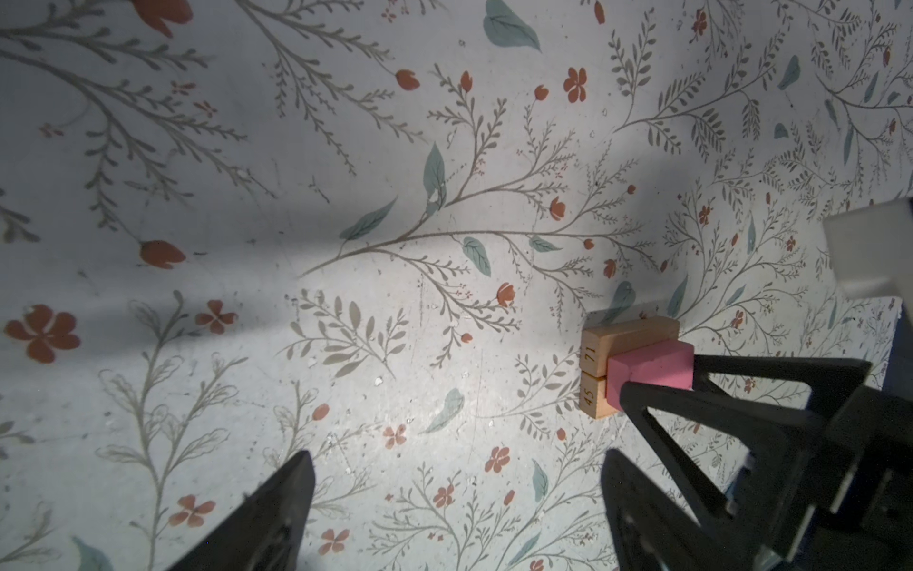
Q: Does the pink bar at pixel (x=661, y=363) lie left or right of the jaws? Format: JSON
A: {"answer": "right"}
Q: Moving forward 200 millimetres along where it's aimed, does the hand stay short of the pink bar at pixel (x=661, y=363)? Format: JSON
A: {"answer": false}
